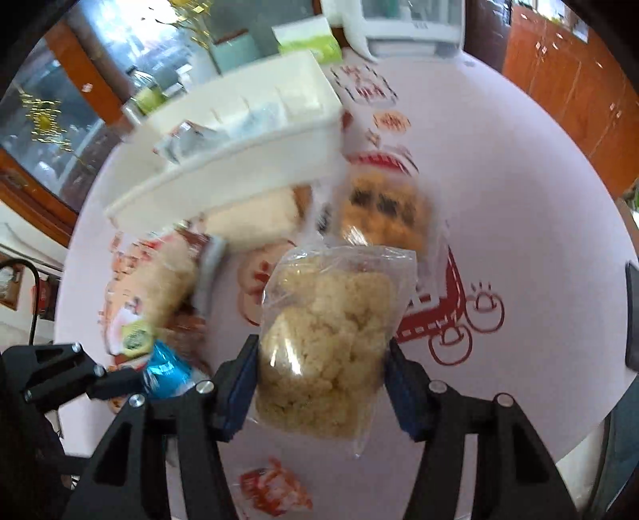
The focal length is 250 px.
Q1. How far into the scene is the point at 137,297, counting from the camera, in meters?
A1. 0.248m.

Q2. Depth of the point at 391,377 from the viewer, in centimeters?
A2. 9.0cm.

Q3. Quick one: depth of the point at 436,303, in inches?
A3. 7.4in.

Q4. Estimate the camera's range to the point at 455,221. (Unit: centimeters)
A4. 21.1cm.

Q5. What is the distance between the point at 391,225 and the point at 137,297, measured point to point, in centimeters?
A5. 30.3cm.

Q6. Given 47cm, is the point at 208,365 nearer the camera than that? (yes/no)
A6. Yes.

